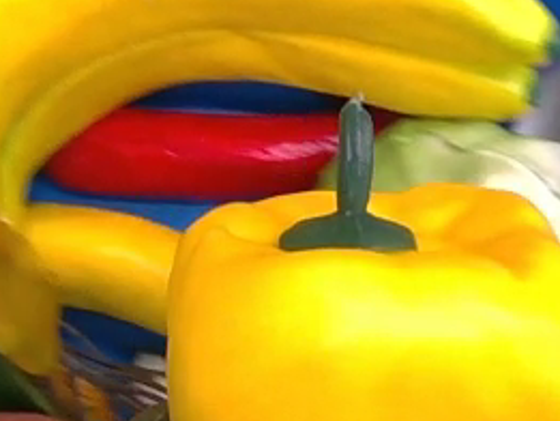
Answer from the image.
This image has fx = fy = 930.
distance from point column 453, row 415 to point column 5, row 1? Report lengths in millimetres.
=> 170
Which of the two, point column 18, row 132 or point column 192, row 86, is further from the camera?
=> point column 192, row 86
Camera-to-point column 453, row 415 range? Report lengths in millimetres.
=> 114
Need depth of point column 5, row 1 from the camera. Report lengths in millimetres.
=> 240
Depth to point column 181, row 39, please. Report lengths in millimetres.
=> 267
